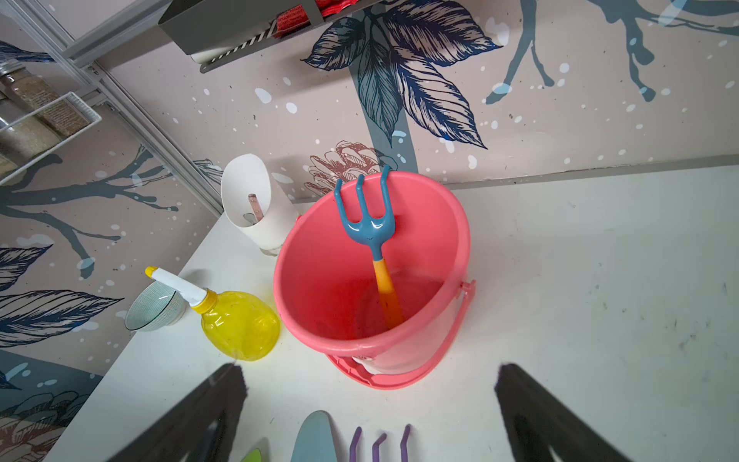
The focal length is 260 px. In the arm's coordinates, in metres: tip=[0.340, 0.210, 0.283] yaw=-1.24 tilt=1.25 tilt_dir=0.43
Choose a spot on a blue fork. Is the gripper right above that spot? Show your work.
Blue fork: pixel (370, 228)
Where the gripper would land: (446, 459)
Gap right in the image ≈ -0.043 m
Gap up in the image ≈ 0.203 m
Image right, in the arm's axes = (cos(yaw), sin(yaw)) = (cos(-1.24), sin(-1.24)) = (0.325, -0.946)
Image up, in the arm's axes = (-sin(yaw), cos(yaw)) = (0.946, 0.325)
Move = gap right × image right + gap up × image up = -0.043 × (0.325, -0.946) + 0.203 × (0.946, 0.325) = (0.178, 0.107) m
Target = tip + move = (0.340, 0.210) + (0.178, 0.107) = (0.518, 0.317) m
Length of the move = √(0.178² + 0.107²) = 0.208 m
Lined up (within 0.02 m)? 0.208 ≥ 0.02, so no
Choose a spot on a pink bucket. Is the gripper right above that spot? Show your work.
Pink bucket: pixel (440, 225)
Where the gripper would land: (446, 459)
Gap right in the image ≈ 0.043 m (as if seen from straight overhead; perspective puts the point's pixel left of the landing spot)
Gap up in the image ≈ 0.191 m
Image right, in the arm's axes = (cos(yaw), sin(yaw)) = (cos(-1.24), sin(-1.24)) = (0.325, -0.946)
Image up, in the arm's axes = (-sin(yaw), cos(yaw)) = (0.946, 0.325)
Move = gap right × image right + gap up × image up = 0.043 × (0.325, -0.946) + 0.191 × (0.946, 0.325) = (0.195, 0.021) m
Target = tip + move = (0.340, 0.210) + (0.195, 0.021) = (0.535, 0.231) m
Length of the move = √(0.195² + 0.021²) = 0.196 m
Lined up (within 0.02 m)? 0.196 ≥ 0.02, so no
